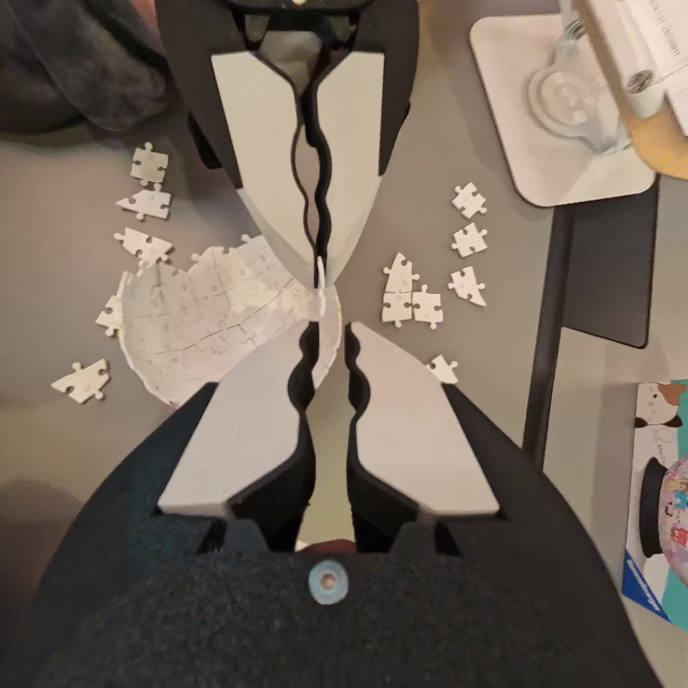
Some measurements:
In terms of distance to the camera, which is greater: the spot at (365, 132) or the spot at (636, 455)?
the spot at (636, 455)

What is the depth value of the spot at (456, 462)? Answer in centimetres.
7.2 centimeters

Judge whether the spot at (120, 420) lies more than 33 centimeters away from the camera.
no

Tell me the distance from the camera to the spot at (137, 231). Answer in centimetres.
27.6 centimeters

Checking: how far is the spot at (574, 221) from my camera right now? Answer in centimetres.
35.5 centimeters

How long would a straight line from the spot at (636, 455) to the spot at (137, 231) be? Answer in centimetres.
48.8 centimeters

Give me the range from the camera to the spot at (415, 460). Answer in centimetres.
7.2 centimeters

